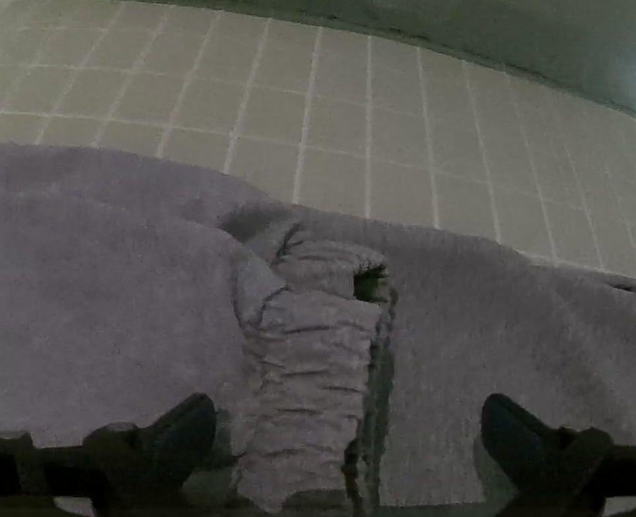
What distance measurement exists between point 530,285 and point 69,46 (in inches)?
12.86

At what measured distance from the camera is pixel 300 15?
1.104ft

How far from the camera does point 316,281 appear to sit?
0.583ft

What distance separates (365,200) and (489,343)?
0.098 metres

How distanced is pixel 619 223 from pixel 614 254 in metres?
0.032

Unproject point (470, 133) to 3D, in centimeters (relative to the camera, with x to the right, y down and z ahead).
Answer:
(10.0, -8.3, 30.6)

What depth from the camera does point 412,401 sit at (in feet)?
0.643

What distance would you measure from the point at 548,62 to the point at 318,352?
324mm

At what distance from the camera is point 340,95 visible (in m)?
0.300

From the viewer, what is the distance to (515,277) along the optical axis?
0.222 meters

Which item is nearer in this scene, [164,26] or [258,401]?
[258,401]

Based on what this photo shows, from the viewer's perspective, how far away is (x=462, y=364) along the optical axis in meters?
0.206

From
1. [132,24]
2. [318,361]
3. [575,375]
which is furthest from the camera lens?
[132,24]

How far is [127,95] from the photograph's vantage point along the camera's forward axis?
27.0cm

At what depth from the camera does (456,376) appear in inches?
8.00

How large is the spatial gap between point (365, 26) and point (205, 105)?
0.149 metres

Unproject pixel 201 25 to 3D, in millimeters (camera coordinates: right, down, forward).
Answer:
(-85, -167, 318)

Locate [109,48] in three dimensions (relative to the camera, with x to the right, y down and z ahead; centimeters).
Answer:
(-14.3, -14.4, 29.2)

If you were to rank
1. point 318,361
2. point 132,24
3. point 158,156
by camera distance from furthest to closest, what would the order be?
1. point 132,24
2. point 158,156
3. point 318,361

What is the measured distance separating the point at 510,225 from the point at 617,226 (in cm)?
9.5

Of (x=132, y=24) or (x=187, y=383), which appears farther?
(x=132, y=24)

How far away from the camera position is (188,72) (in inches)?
11.35

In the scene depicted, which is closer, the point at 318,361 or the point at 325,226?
the point at 318,361
